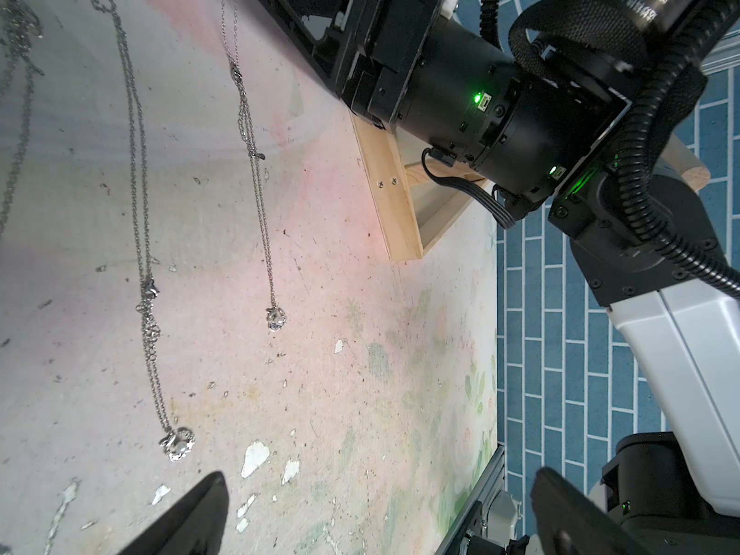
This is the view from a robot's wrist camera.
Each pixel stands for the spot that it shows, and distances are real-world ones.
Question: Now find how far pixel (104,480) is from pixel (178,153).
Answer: 15.1 cm

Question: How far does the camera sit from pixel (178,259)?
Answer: 16.9 cm

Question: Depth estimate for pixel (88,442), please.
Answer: 13.7 cm

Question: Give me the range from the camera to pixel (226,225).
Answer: 19.1 cm

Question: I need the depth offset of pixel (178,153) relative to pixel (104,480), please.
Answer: 3.2 cm

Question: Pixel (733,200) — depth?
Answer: 50.5 cm

